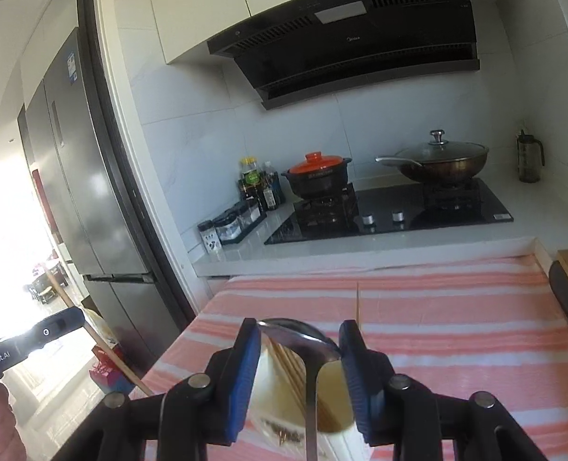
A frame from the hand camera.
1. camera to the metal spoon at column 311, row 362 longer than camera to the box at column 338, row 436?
No
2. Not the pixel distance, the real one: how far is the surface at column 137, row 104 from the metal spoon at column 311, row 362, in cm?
Approximately 95.9 cm
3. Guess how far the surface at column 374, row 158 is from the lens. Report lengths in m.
Approximately 1.142 m
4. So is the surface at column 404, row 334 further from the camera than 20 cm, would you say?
Yes
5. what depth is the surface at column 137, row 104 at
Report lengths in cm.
Approximately 78.9 cm
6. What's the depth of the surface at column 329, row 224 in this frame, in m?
Approximately 0.923 m
